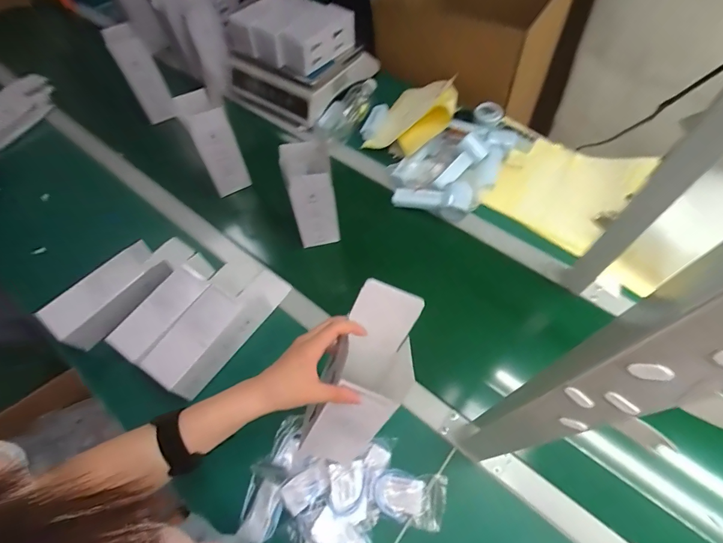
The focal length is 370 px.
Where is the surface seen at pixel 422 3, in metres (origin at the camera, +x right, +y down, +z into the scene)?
(0.173, -0.762, 1.050)

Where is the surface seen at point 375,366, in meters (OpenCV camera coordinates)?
(0.017, 0.115, 0.448)

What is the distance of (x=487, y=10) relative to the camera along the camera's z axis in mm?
1144

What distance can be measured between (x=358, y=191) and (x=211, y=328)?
16.74 inches

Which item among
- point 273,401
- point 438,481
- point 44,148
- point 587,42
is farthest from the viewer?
point 587,42

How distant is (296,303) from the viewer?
0.687 m

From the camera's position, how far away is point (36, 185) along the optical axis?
77.1 cm

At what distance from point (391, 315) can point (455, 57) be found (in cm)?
109.7

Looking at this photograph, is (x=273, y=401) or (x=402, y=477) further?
(x=402, y=477)

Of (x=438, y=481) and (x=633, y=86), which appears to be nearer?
(x=438, y=481)

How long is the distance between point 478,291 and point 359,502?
565 mm

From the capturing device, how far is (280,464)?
529mm

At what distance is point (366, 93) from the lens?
0.912m

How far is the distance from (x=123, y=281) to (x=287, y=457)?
38.8cm

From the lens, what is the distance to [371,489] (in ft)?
1.659

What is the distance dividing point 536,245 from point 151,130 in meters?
0.954

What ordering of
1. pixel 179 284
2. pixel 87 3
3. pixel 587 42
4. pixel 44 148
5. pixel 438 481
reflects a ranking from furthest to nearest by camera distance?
1. pixel 587 42
2. pixel 87 3
3. pixel 44 148
4. pixel 179 284
5. pixel 438 481

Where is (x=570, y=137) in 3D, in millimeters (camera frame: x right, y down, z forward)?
(690, -440, 1217)

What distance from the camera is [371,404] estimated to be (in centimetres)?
40.1

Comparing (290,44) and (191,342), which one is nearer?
(191,342)

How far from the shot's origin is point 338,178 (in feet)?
2.557

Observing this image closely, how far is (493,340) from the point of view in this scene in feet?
2.987

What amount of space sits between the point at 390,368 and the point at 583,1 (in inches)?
76.21
